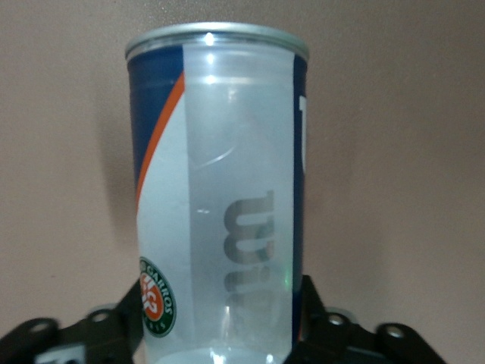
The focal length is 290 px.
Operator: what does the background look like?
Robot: a plain beige-brown surface
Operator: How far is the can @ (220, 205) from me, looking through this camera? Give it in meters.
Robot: ~0.093 metres
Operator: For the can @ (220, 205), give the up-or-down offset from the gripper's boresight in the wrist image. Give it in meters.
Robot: 0.062 metres up
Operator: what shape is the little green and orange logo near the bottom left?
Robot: round, like a badge
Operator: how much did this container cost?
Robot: can't tell from the photo
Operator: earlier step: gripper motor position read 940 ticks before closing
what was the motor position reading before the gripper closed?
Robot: 940 ticks
